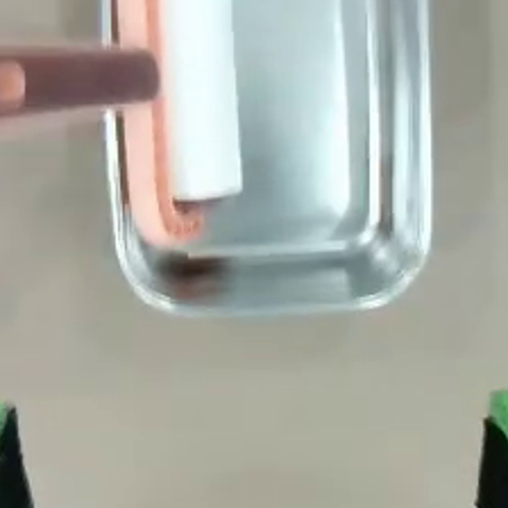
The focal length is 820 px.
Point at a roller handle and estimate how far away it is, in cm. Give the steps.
Pixel: (37, 80)
Opposite edges: (44, 46), (44, 116)
Span in pixels = 116 - 46 = 70 px
Real span ≈ 2.1 cm
Distance from the camera = focal length × real span / span in pixels = 820 × 2.1 / 70 = 24.6 cm
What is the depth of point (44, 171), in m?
0.37
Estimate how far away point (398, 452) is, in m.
0.40
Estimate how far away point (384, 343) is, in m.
0.39
